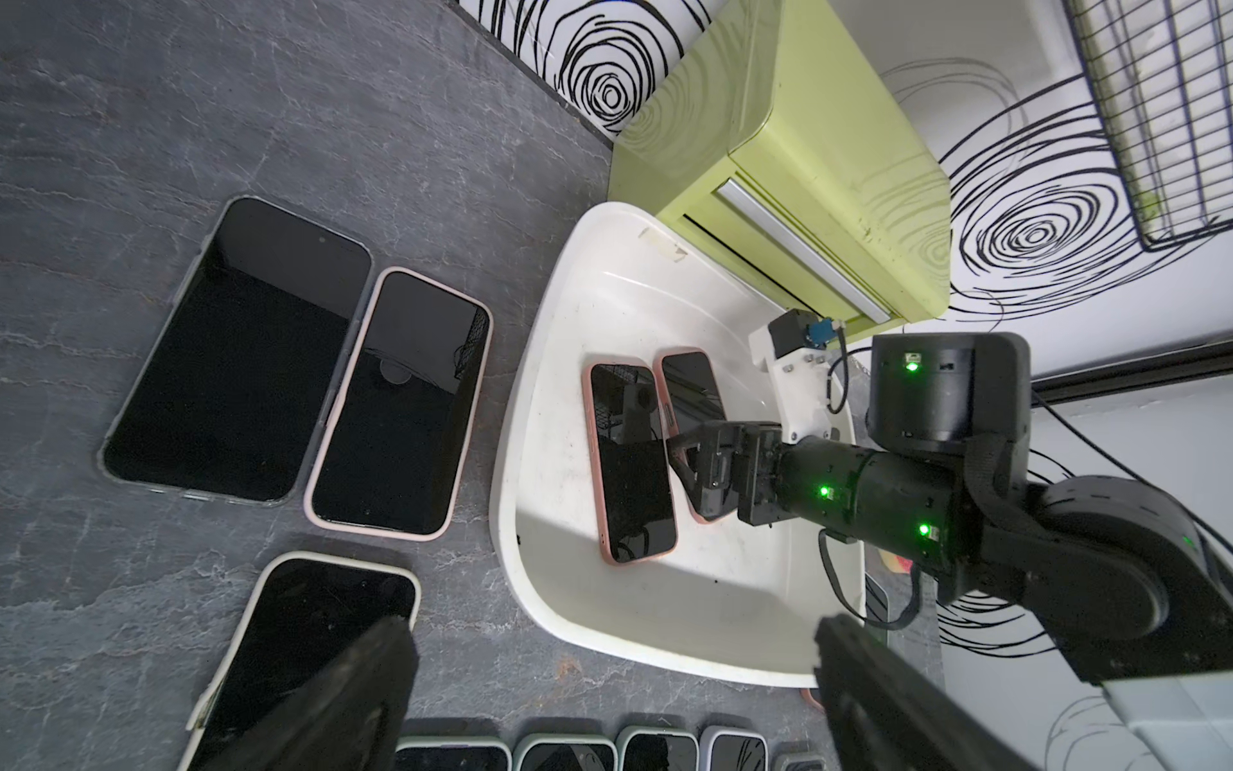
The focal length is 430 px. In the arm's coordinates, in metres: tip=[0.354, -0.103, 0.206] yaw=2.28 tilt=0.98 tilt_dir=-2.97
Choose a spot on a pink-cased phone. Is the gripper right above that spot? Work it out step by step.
Pink-cased phone: at (610, 360)
Going straight down, the gripper lands at: (407, 582)
Gap right in the image ≈ 0.143 m
Gap up in the image ≈ 0.158 m
Image right, in the arm's axes = (cos(yaw), sin(yaw)) = (cos(2.28), sin(2.28)) = (-0.651, 0.759)
Image up, in the arm's axes = (-sin(yaw), cos(yaw)) = (-0.759, -0.651)
Move = gap right · image right + gap up · image up = 0.143 · (-0.651, 0.759) + 0.158 · (-0.759, -0.651) = (-0.213, 0.006) m
New position = tip + move = (0.354, -0.103) + (-0.213, 0.006) = (0.141, -0.097) m
Length of the move = √((-0.213)² + 0.006²) = 0.213 m
Lined up (within 0.02 m)? 0.213 ≥ 0.02, so no
